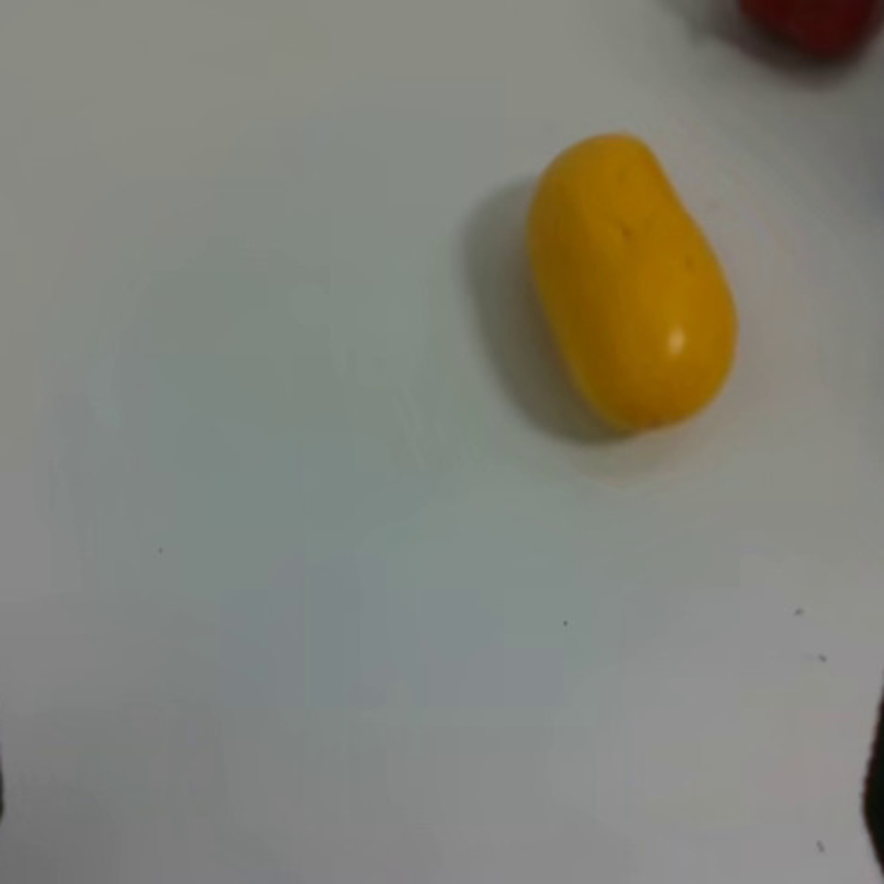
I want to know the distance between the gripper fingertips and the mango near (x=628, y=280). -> 260 millimetres
